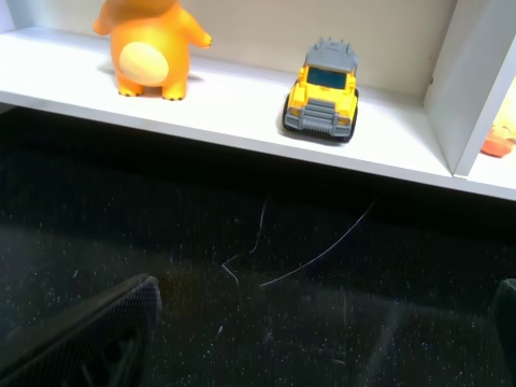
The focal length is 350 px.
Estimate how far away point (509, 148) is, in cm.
34.0
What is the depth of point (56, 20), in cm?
45.6
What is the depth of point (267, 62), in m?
0.447
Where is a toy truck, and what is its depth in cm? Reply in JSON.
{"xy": [320, 106], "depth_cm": 28.1}
